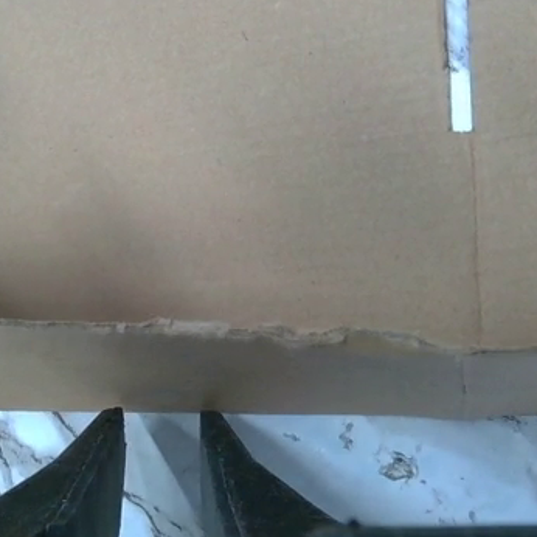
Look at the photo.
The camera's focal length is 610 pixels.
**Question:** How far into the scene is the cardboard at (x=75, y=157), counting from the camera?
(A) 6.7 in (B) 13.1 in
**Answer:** A

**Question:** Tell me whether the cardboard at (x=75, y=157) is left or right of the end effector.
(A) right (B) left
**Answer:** B

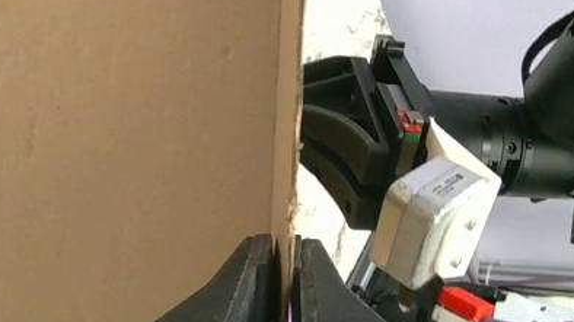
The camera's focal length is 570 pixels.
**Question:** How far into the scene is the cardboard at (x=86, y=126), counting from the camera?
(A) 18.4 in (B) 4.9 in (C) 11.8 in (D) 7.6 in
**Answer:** D

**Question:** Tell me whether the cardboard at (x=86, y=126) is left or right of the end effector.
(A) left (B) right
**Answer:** A

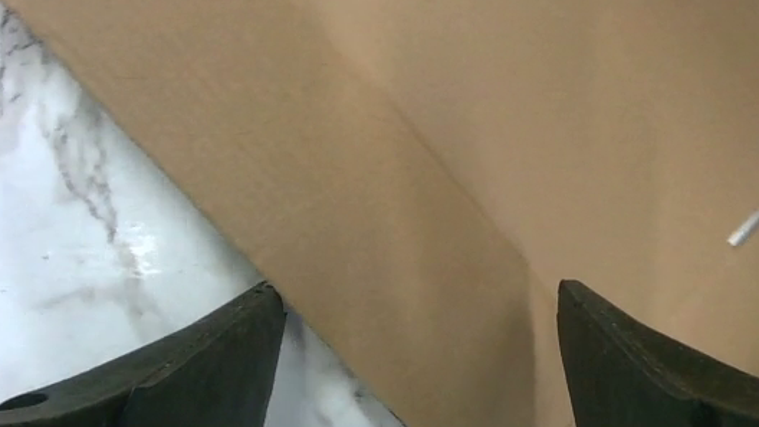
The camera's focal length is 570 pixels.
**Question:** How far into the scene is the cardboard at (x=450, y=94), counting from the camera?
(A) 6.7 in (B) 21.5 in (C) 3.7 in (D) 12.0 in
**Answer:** A

